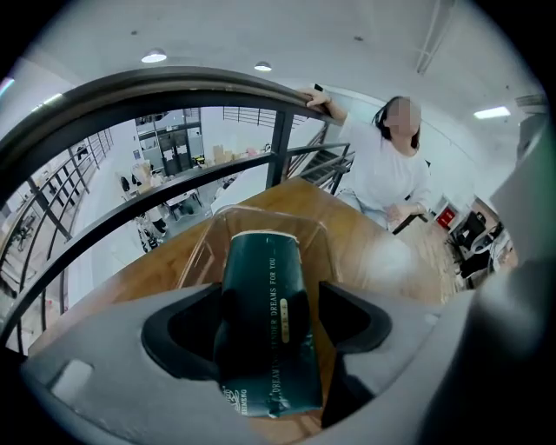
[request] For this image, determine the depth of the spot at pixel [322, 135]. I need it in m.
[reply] 4.08
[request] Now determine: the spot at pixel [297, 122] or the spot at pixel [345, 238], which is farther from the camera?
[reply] spot at pixel [297, 122]
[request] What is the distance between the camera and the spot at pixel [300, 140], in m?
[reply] 3.41
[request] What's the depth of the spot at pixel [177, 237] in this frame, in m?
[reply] 0.22
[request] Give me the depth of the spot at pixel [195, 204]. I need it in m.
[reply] 4.95
